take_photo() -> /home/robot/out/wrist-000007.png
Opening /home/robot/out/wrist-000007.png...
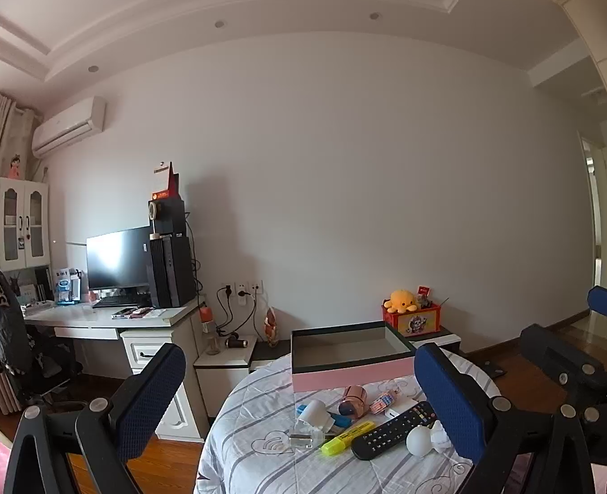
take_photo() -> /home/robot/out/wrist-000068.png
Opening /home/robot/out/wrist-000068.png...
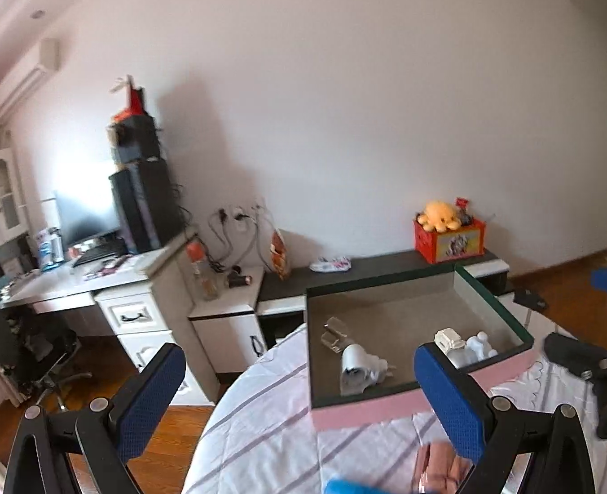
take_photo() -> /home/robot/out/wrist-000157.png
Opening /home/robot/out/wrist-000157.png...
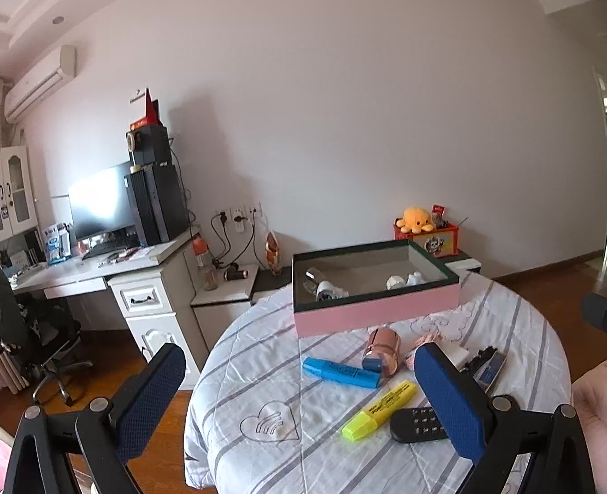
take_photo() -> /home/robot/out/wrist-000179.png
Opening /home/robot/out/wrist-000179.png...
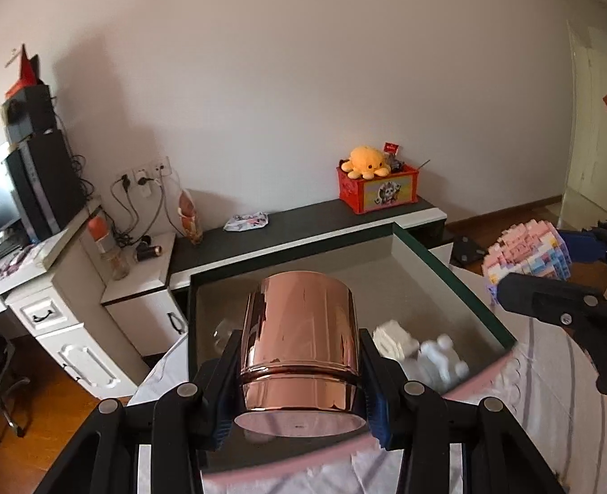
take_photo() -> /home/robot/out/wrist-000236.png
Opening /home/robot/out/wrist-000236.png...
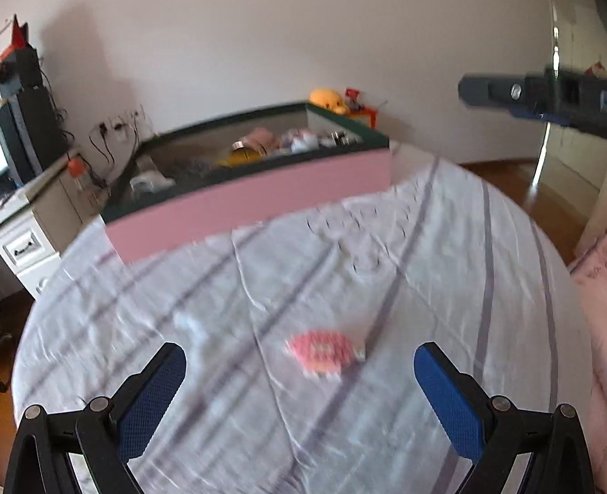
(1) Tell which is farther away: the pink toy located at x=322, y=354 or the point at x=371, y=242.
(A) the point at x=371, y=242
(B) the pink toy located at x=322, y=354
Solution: (A)
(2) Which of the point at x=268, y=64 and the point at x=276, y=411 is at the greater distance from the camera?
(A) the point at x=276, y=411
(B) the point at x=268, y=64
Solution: (B)
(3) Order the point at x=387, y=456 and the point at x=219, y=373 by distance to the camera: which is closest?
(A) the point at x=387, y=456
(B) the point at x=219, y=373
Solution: (A)
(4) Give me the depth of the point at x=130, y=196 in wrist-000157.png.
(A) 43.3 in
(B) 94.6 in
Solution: (A)
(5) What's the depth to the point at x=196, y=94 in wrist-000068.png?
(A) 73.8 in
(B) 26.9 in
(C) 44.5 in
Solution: (C)
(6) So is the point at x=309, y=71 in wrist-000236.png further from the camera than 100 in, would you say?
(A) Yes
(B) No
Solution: (B)
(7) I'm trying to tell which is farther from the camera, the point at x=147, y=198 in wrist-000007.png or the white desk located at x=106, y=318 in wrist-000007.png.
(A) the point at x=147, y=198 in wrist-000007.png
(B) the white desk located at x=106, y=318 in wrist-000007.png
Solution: (A)
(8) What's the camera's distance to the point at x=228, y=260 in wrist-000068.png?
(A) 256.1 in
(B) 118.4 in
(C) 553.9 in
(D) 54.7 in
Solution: (D)
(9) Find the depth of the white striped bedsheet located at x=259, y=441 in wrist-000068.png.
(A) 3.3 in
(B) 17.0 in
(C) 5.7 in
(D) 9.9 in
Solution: (D)
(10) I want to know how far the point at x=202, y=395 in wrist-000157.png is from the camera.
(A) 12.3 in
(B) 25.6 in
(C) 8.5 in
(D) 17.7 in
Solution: (A)
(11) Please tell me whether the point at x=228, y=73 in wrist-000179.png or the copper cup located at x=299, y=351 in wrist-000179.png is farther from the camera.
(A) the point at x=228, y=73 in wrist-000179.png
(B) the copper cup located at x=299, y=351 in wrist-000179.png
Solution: (A)
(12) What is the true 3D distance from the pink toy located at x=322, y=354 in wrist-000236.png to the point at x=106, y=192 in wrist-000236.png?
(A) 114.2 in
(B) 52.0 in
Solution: (B)
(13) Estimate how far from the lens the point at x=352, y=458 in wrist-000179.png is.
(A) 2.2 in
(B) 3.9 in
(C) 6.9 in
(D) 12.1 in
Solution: (C)
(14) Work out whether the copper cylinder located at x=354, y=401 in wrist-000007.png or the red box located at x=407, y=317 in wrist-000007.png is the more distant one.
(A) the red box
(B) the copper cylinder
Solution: (A)
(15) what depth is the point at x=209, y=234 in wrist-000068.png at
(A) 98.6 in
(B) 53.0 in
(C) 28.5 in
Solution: (B)
